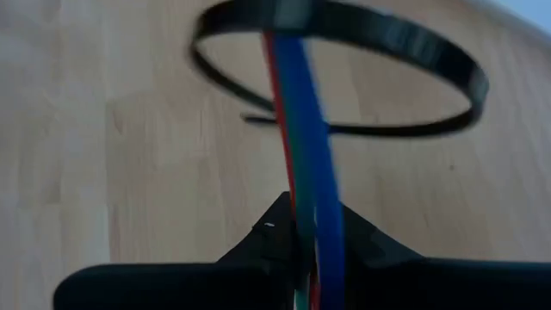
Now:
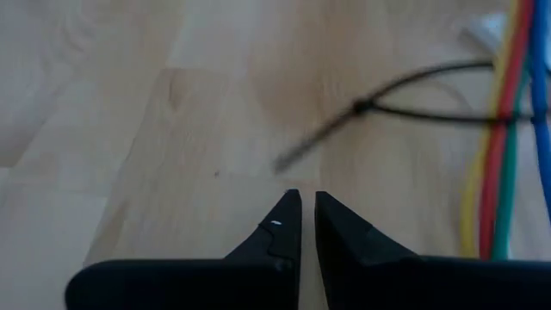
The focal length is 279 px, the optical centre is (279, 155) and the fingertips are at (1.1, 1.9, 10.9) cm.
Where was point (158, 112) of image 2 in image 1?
[113, 138]
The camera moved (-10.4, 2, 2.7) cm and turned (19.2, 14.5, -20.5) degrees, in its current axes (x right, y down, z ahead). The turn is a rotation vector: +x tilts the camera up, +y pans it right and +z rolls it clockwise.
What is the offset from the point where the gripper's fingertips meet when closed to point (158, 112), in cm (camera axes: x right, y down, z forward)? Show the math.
In image 1: (113, 138)
Lens distortion: small
Corrected for the turn = (113, 138) rotated by (-19.2, -14.5, 20.5) degrees = (3, 153)
Parallax in x = 3 - 158 = -155 px
Pixels from centre = 3 - 279 = -276 px
Depth = (focal length · move right - pixels from centre · move ahead) / parallax = (279 · (-10.4) - (-276) · 2.7) / (-155) = (-2901.6 - (-745.2)) / (-155) = -2156.4 / (-155) = 13.9 cm
Right of the camera = (x - centre x) · depth / focal length = (158 - 279) · 13.9 / 279 = -6.0 cm
Down from the camera = (y - centre y) · depth / focal length = (112 - 155) · 13.9 / 279 = -2.1 cm
From the fingertips = (right, down, depth) - fingertips = (-6.0, -2.1, 13.9) - (1.1, 1.9, 10.9) = (-7.1, -4.0, 3.0) cm
Between the fingers? no
